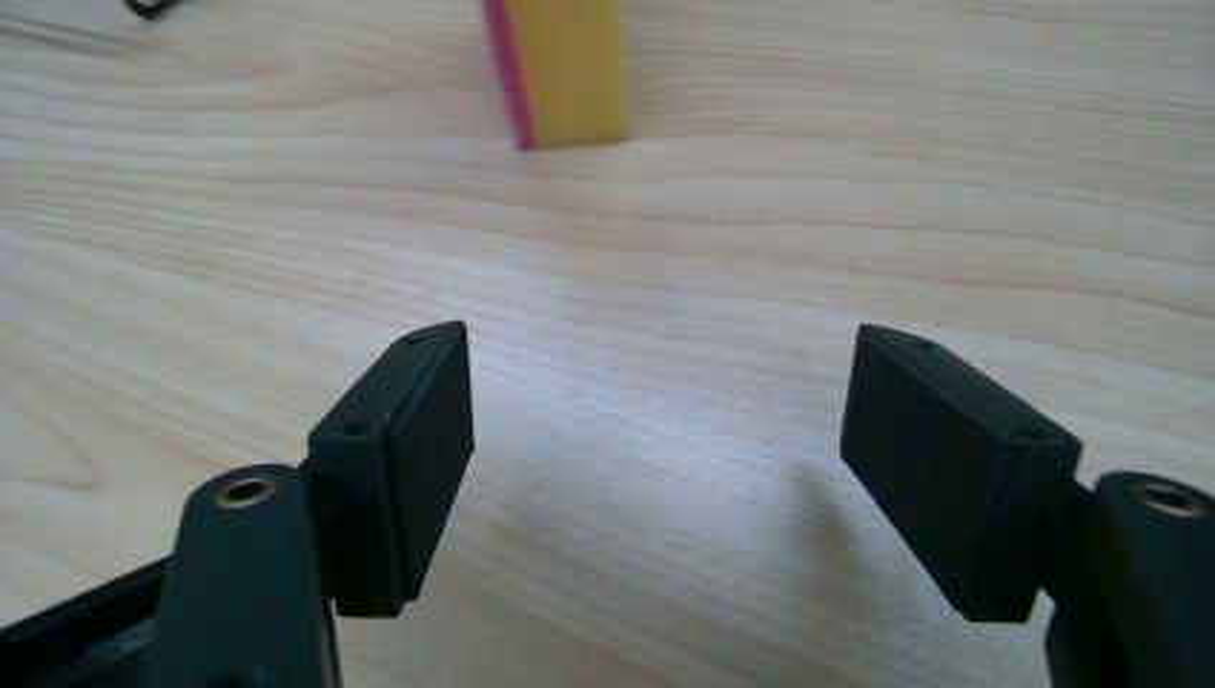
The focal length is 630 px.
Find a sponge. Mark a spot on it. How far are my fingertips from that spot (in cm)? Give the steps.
Where the fingertips would meet: pixel (655, 380), depth: about 11.2 cm
Sponge: pixel (554, 35), depth: about 14.0 cm
Ahead = object depth - fingertip depth = 14.0 - 11.2 = 2.8 cm
Right of the fingertips: about -2.1 cm
Down from the fingertips: about -7.6 cm
Total distance = sqrt(ahead^2 + right^2 + down^2) = sqrt(2.8^2 + (-2.1)^2 + (-7.6)^2) = 8.4 cm
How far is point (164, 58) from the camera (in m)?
0.206
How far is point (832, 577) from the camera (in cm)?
10.7
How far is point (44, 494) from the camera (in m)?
0.125
